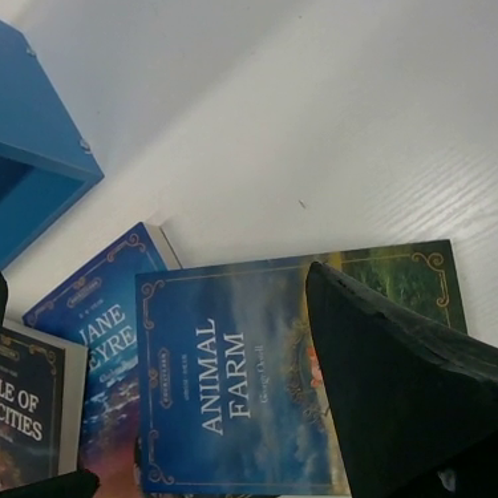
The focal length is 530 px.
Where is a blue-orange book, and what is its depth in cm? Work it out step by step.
Position in the image: (237, 420)
Endpoints: (288, 258), (313, 493)
Apparent size = √((313 − 288)² + (493 − 258)²) = 236 px
True size ≈ 13.5 cm
Depth = focal length × true size / apparent size = 530 × 13.5 / 236 = 30.3 cm
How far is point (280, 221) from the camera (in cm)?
36.5
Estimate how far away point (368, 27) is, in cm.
35.9
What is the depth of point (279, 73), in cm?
38.7
